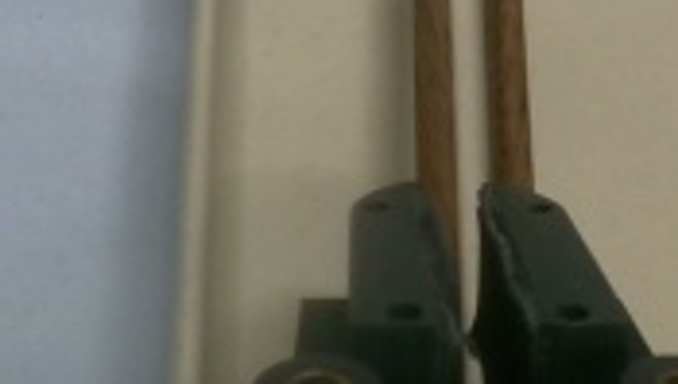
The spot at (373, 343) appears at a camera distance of 2.9 inches.
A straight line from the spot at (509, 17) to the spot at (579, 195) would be 1.4 inches long.
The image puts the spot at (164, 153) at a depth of 4.8 inches.
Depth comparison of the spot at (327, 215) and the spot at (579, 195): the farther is the spot at (579, 195).
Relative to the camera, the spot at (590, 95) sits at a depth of 6.2 inches.
